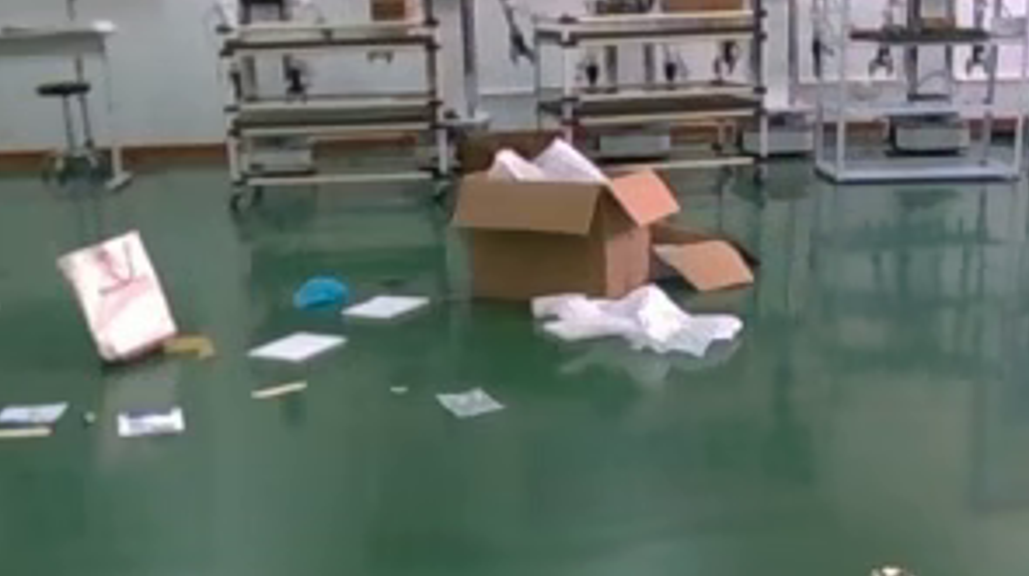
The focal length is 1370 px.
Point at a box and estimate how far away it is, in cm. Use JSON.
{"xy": [542, 235], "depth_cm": 450.6}
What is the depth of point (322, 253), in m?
5.503
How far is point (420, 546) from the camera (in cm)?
275.2
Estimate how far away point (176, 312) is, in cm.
454.8
